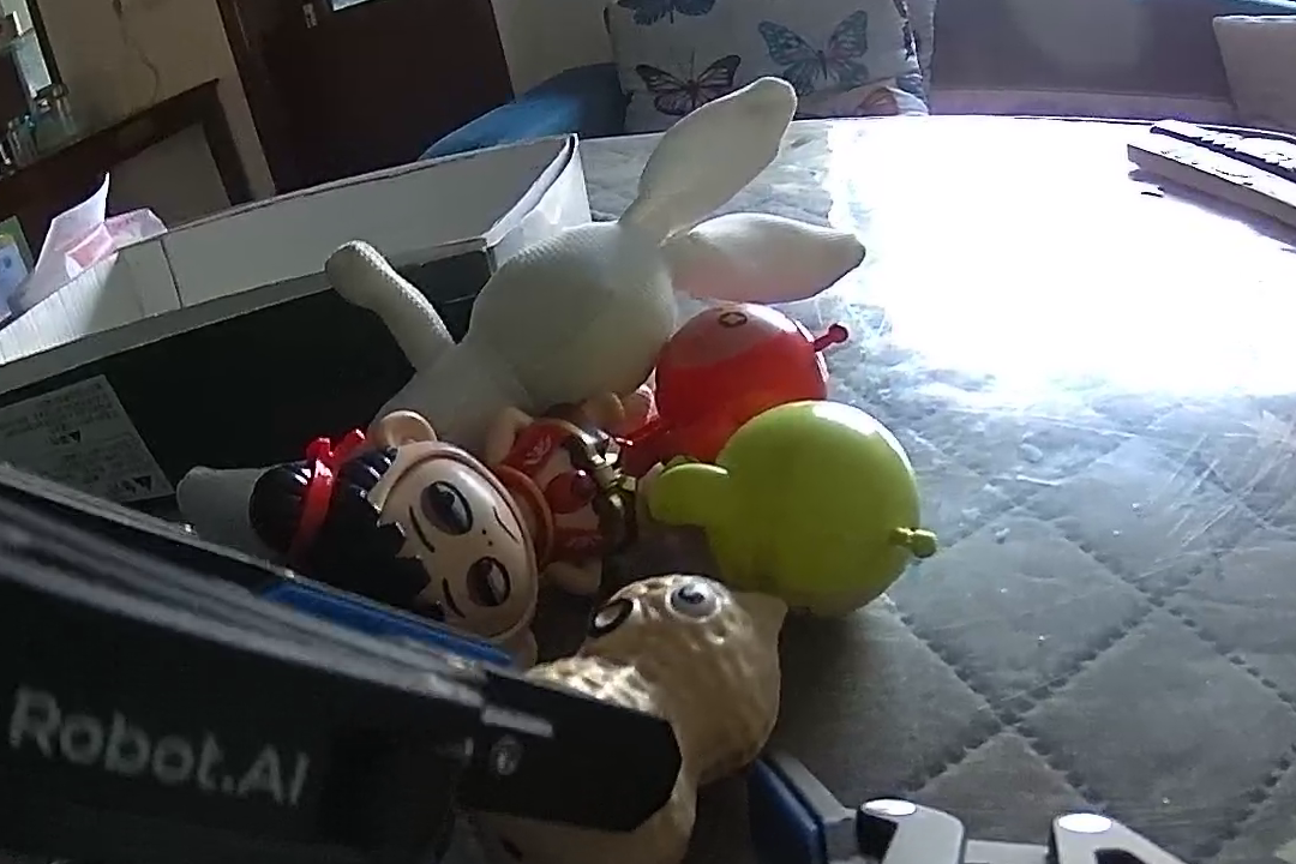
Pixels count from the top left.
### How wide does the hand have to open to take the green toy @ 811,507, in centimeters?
Roughly 4.8 cm.

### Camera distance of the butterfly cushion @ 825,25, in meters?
Close to 1.416 m.

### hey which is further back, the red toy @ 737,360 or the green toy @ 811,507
The red toy lies farther out.

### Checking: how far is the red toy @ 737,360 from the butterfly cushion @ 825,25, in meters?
They're about 1.553 m apart.

